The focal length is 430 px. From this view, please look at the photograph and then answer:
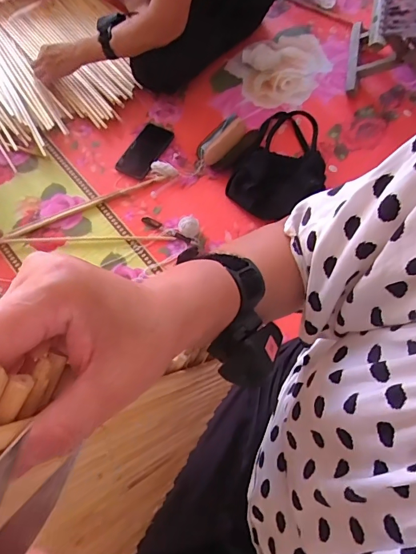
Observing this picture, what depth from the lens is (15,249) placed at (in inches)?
36.22

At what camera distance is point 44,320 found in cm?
16.9

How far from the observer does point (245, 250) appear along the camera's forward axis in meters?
0.370

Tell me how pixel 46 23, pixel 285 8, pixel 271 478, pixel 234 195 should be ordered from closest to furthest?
pixel 271 478, pixel 234 195, pixel 46 23, pixel 285 8

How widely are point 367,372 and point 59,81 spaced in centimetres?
104.8

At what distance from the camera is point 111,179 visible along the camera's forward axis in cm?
101.0

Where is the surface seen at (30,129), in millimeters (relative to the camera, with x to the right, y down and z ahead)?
(-417, -345, 997)

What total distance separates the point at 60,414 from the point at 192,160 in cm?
92.2

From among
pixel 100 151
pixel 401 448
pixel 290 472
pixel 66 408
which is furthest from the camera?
pixel 100 151

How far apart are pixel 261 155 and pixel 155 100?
32.8 centimetres

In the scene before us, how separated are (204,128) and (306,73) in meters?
0.346

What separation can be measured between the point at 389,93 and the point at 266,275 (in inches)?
40.92

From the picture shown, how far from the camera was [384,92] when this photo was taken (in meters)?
1.165

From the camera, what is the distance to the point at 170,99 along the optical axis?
1082 mm

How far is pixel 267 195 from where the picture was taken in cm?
95.1

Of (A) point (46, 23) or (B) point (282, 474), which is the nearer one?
(B) point (282, 474)

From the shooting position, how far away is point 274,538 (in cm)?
40.5

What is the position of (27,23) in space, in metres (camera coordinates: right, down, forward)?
(-0.486, -0.681, 1.145)

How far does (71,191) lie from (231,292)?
0.805 m

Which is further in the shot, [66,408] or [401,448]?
[401,448]

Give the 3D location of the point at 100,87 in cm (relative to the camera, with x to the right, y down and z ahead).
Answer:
(-26.8, -47.3, 106.4)

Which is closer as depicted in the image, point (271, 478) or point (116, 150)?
point (271, 478)

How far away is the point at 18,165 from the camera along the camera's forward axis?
1.017 metres
